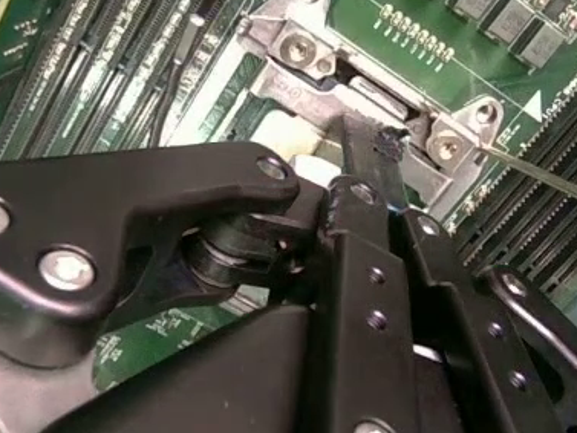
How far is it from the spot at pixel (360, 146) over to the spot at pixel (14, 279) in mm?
Roughly 97 mm.
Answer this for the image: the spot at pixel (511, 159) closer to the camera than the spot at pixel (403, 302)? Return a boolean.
False
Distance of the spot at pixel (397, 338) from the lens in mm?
Roughly 83 mm.
